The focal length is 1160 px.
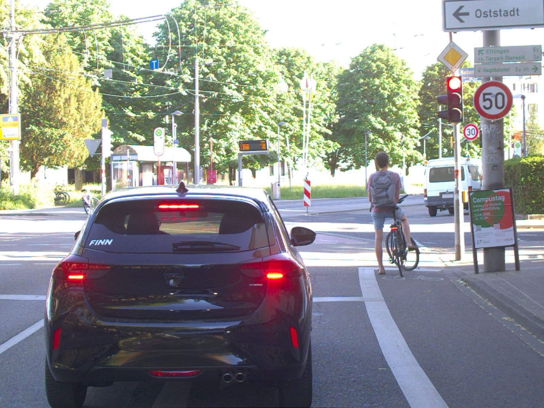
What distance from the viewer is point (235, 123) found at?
75.9 meters

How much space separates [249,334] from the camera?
22.7 feet

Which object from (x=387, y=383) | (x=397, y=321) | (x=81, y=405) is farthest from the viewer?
(x=397, y=321)

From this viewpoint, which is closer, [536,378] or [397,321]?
[536,378]

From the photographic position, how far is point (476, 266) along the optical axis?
19.5 meters

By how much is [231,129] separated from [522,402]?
2699 inches

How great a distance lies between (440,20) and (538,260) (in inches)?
196

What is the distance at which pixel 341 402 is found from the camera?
7914mm

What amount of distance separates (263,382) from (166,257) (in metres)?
0.94

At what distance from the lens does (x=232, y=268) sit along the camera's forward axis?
22.9 ft

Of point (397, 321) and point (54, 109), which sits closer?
point (397, 321)

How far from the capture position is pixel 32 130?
54589 millimetres

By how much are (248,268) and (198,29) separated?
68373mm

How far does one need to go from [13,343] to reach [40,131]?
53496mm

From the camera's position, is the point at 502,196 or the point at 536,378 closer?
the point at 536,378

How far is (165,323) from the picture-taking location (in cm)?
689

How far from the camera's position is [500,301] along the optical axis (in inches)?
544

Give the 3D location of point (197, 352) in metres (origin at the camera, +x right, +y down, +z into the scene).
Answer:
(-0.44, 0.87, 6.91)

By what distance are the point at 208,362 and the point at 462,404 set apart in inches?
76.5

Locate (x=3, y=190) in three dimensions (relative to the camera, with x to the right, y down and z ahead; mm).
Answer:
(-12886, -641, 55638)

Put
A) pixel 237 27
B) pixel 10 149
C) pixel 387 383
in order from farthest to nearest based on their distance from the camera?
pixel 237 27 → pixel 10 149 → pixel 387 383

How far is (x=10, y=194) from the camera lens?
182 ft

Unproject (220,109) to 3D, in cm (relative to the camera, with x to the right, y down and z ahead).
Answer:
(-335, -614, 7586)
